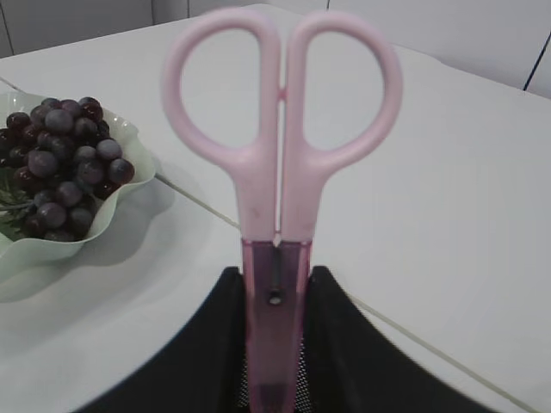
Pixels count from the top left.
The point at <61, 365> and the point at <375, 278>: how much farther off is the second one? Approximately 7.9 cm.
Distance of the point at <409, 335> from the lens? Approximately 29.2 cm.
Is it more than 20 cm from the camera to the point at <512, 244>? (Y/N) Y.
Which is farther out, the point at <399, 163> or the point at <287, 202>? The point at <399, 163>.
